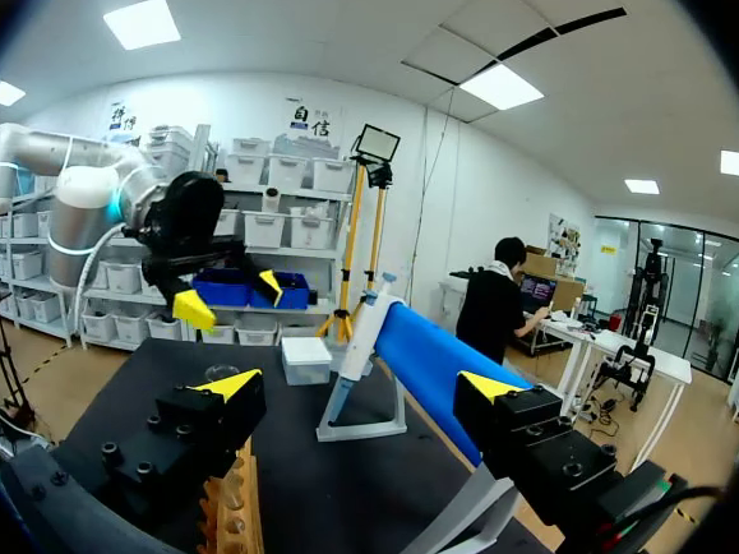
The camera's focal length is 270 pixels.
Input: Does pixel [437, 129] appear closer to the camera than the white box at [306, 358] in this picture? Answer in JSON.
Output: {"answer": false}
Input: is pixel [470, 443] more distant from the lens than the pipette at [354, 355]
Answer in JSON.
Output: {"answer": false}
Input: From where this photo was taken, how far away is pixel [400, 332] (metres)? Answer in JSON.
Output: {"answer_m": 0.296}
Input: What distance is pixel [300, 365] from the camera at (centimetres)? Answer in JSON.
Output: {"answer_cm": 55.5}
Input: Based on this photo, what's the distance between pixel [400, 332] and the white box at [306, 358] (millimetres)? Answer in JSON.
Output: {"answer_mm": 348}
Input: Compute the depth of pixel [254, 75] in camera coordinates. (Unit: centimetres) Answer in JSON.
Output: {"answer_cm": 185.1}
